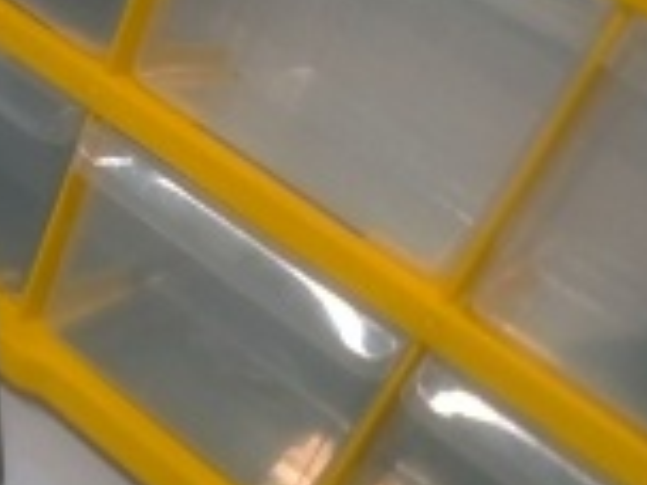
Of the spot at pixel (121, 219) and the spot at pixel (346, 265), nearest the camera position is the spot at pixel (346, 265).
The camera is separated from the spot at pixel (121, 261) by 30 cm.
With the spot at pixel (546, 155) set to zero depth, the spot at pixel (223, 389) sits at 6 cm.
